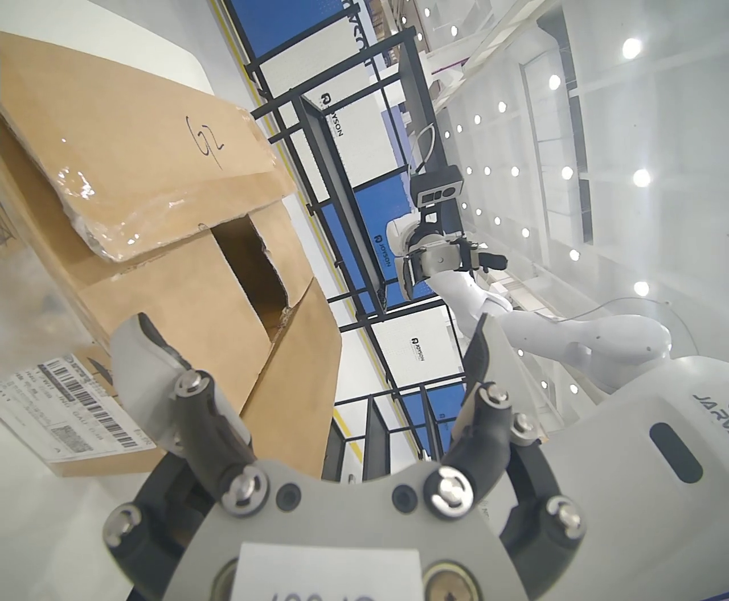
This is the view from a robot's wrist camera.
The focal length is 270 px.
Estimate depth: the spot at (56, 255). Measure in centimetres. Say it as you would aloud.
Eleven centimetres
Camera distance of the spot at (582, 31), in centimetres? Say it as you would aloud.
Three hundred twenty-seven centimetres
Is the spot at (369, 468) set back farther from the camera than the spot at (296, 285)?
Yes
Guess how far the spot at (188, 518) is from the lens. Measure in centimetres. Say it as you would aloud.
Seven centimetres
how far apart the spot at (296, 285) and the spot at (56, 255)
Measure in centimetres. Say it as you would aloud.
Twenty-four centimetres
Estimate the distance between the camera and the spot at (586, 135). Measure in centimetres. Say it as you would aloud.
Three hundred eighty-eight centimetres
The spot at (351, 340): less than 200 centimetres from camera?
No
